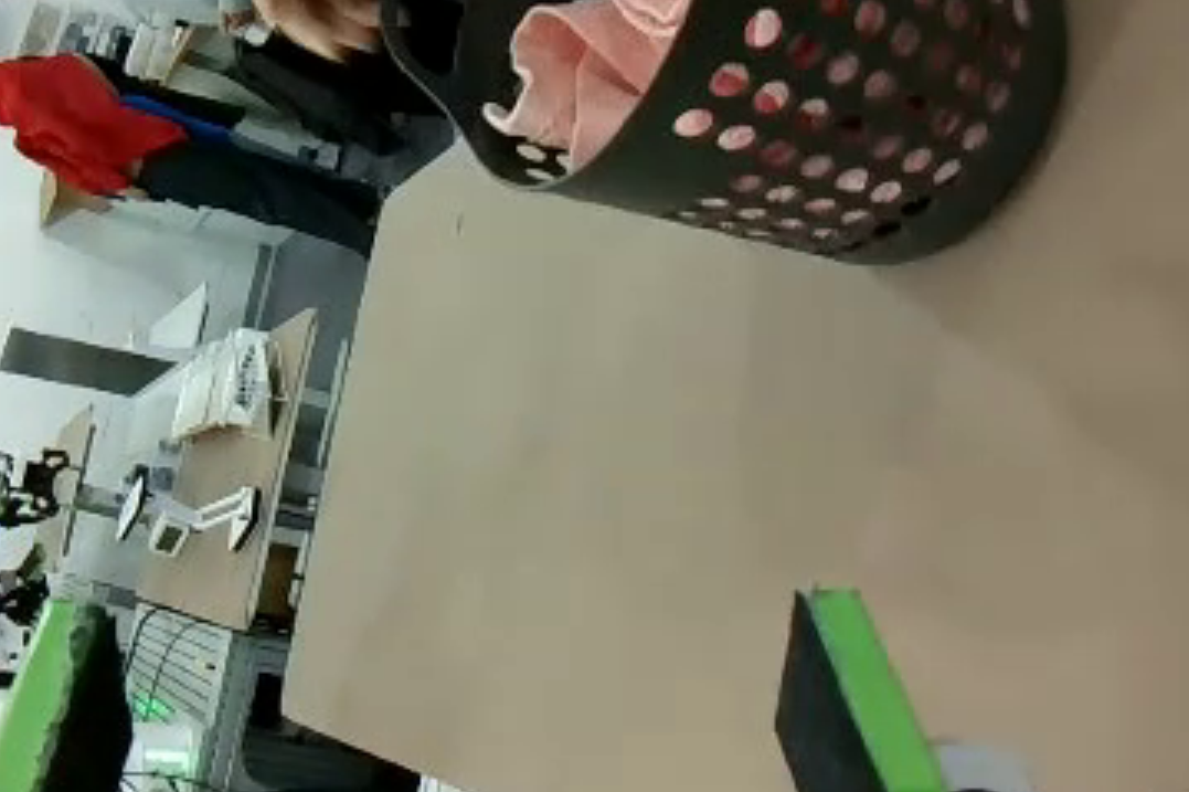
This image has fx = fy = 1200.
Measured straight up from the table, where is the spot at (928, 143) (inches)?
Its height is 3.1 in.
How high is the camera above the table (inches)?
The camera is at 15.3 in.
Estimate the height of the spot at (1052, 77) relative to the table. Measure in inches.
Its height is 0.7 in.
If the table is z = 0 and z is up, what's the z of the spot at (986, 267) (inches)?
Its height is 0.0 in.
